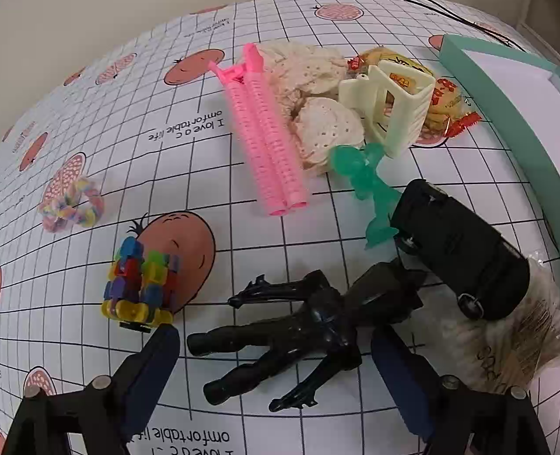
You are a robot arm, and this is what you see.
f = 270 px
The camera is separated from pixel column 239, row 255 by 14.3 cm.
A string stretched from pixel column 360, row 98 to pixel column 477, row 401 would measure 16.0 cm.
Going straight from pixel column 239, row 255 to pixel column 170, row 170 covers 8.6 cm.
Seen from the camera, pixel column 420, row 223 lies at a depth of 11.0 cm.
